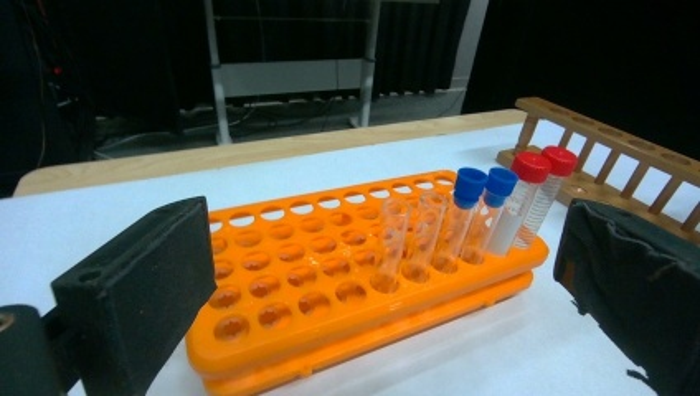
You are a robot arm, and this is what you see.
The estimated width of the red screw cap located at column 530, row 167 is 2.0cm.
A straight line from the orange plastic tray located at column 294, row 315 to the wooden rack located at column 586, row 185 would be 37.7cm long.
